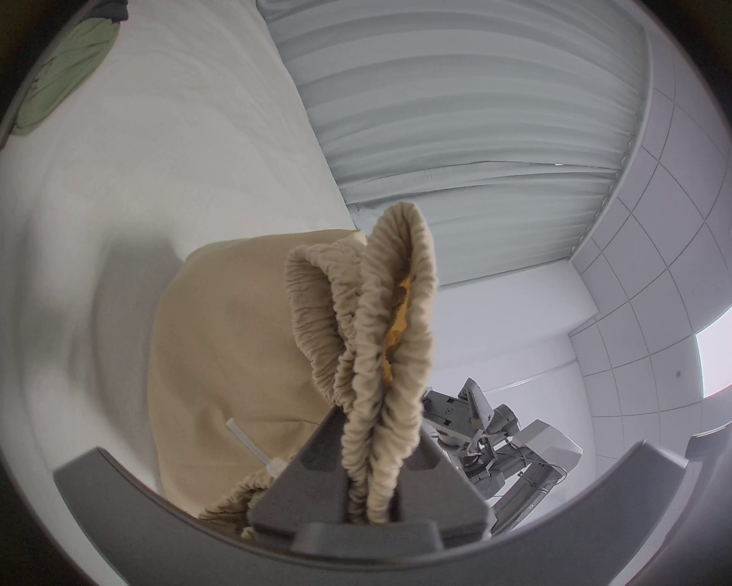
[request] Camera distance of the surface at <507, 223>?
a: 2.0 feet
b: 3.0 feet
c: 4.5 feet
[reply] c: 4.5 feet
[request] When you look at this photo, can you tell me which of the two, the surface at <356, 182> or the surface at <522, 242>, is positioned farther away from the camera that took it?
a: the surface at <356, 182>
b: the surface at <522, 242>
[reply] b: the surface at <522, 242>
[request] How far is the surface at <439, 229> from me, looking through this camera?
a: 6.8 feet
b: 9.8 feet
c: 3.3 feet
d: 4.7 feet
[reply] d: 4.7 feet
